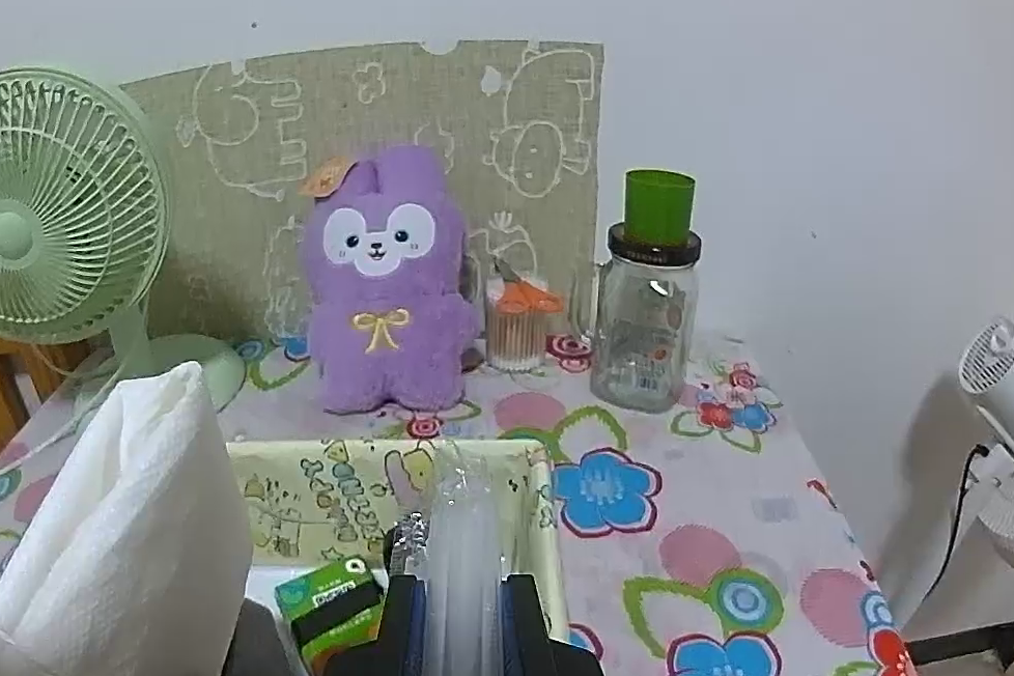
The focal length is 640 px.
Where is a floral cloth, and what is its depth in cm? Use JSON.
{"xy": [725, 596], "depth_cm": 35.0}
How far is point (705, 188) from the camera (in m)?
0.531
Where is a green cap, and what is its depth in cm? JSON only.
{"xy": [656, 194], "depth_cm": 41.6}
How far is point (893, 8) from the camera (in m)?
0.397
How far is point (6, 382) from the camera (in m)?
0.663
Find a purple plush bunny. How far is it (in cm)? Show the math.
Location: (391, 326)
Opposite edges: (310, 288), (459, 275)
Span in pixels = √((459 - 310)² + (288 - 275)²) = 150 px
Actual span ≈ 12.1 cm
Distance = focal length × actual span / span in pixels = 640 × 12.1 / 150 = 51.6 cm
